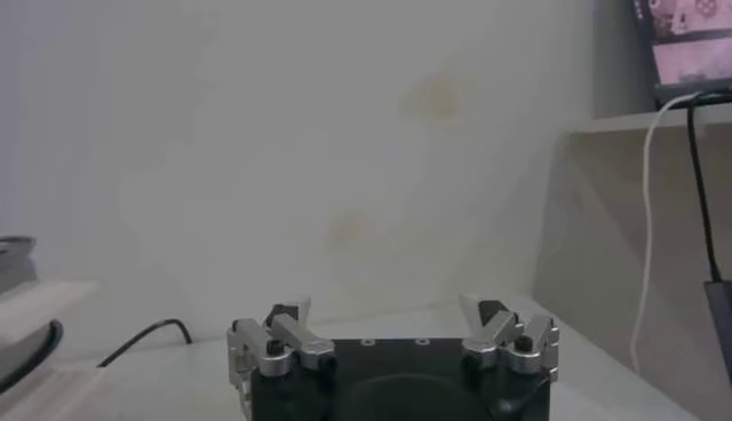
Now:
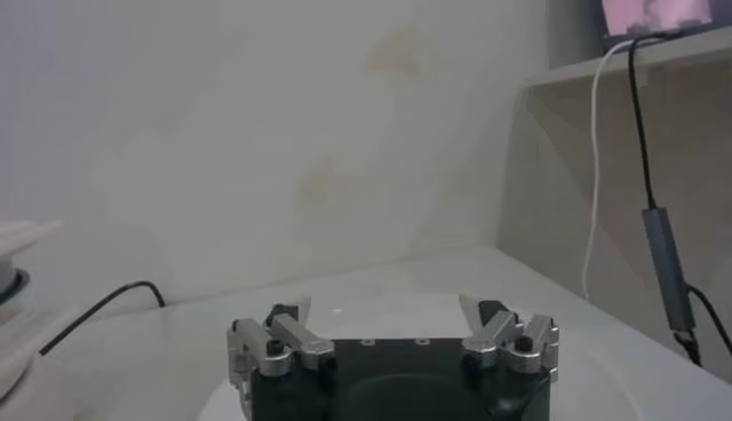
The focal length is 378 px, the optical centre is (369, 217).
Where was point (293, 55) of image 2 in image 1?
[332, 101]
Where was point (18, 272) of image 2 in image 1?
[52, 323]
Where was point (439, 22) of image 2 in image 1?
[480, 70]
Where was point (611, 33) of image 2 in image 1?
[662, 82]
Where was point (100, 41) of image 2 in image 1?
[151, 86]
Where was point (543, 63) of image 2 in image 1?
[589, 113]
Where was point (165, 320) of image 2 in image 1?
[190, 357]
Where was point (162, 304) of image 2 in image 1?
[189, 342]
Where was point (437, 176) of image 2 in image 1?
[473, 224]
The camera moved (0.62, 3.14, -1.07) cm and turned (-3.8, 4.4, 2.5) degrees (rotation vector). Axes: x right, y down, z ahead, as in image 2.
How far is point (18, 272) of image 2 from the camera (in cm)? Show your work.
Match in image 1: (52, 323)
Lens distortion: small
Without the rotation = (52, 323) rotated by (3.8, -4.4, -2.5) degrees = (10, 318)
Parallax in y = 318 - 272 = 46 px
Pixels from centre = 318 - 217 = 101 px
Depth = (focal length · move down - pixels from centre · move ahead) / parallax = (378 · 3.14 - 101 · (-1.07)) / 46 = (1186.92 - (-108.07)) / 46 = 1294.99 / 46 = 28.2 cm
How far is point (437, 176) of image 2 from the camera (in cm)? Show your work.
Match in image 1: (473, 224)
Lens distortion: small
Without the rotation = (473, 224) rotated by (3.8, -4.4, -2.5) degrees = (442, 195)
Parallax in y = 195 - 176 = 19 px
Pixels from centre = 195 - 217 = -22 px
Depth = (focal length · move down - pixels from centre · move ahead) / parallax = (378 · 3.14 - (-22) · (-1.07)) / 19 = (1186.92 - 23.54) / 19 = 1163.38 / 19 = 61.2 cm
